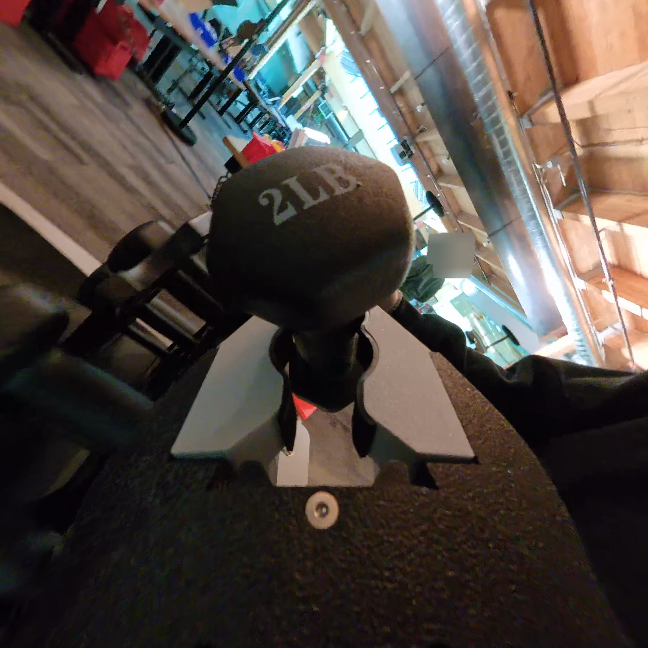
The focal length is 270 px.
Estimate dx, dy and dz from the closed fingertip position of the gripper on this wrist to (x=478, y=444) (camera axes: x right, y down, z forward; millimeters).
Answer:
(37, 44, -87)

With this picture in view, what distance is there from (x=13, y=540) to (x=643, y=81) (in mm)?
3595

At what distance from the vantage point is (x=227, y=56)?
11.381ft

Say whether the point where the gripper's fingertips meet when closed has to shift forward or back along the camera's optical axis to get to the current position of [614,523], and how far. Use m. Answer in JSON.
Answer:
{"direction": "forward", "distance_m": 0.063}

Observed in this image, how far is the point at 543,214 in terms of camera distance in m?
3.40

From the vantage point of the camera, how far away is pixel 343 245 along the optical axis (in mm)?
62

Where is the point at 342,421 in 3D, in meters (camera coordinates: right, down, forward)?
(0.155, 0.825, 2.297)

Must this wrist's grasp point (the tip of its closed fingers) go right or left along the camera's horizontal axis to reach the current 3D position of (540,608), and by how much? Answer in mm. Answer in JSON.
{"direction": "right", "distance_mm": 31}

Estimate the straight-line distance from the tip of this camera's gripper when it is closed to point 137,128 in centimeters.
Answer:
305.6

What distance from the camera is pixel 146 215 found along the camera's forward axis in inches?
67.60

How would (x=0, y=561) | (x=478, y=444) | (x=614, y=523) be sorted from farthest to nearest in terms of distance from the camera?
(x=614, y=523), (x=0, y=561), (x=478, y=444)

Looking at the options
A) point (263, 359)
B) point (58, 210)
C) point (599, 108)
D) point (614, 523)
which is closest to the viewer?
point (263, 359)

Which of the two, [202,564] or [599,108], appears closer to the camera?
[202,564]

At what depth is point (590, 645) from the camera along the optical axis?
38 millimetres

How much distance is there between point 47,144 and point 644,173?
476.1 centimetres

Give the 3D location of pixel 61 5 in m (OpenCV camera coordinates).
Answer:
(-1.724, -2.093, 1.789)

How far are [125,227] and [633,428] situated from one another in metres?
1.98

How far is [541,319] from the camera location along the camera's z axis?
15.772 ft

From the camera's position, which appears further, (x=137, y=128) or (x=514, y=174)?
(x=514, y=174)

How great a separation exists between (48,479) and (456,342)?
1.446ft

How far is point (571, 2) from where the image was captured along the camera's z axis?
7.687 ft

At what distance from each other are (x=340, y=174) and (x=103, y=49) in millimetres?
3334

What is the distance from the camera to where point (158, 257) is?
0.19 meters

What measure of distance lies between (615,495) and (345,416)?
89.40 inches

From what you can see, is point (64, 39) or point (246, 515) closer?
point (246, 515)

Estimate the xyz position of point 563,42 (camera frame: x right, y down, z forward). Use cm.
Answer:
(227.9, -268.1, 258.8)

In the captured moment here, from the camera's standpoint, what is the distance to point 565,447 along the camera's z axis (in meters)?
0.28
